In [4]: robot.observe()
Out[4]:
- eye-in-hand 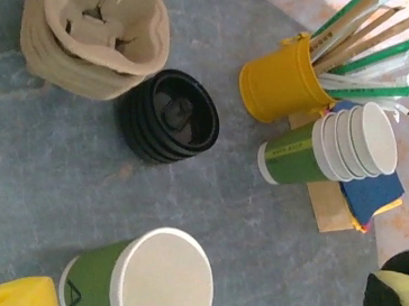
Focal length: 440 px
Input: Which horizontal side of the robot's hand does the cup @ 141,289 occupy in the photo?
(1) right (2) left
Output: 2
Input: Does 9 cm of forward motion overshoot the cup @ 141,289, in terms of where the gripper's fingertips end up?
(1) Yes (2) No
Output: 2
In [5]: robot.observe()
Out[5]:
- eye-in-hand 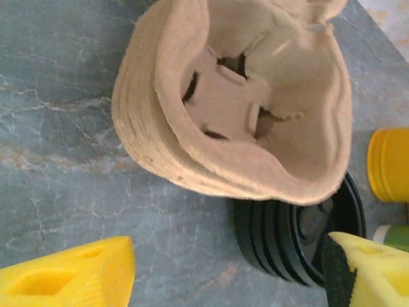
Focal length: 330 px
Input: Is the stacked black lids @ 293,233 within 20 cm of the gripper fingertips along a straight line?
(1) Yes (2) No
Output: 1
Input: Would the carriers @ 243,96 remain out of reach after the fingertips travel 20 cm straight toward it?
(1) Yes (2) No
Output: 2
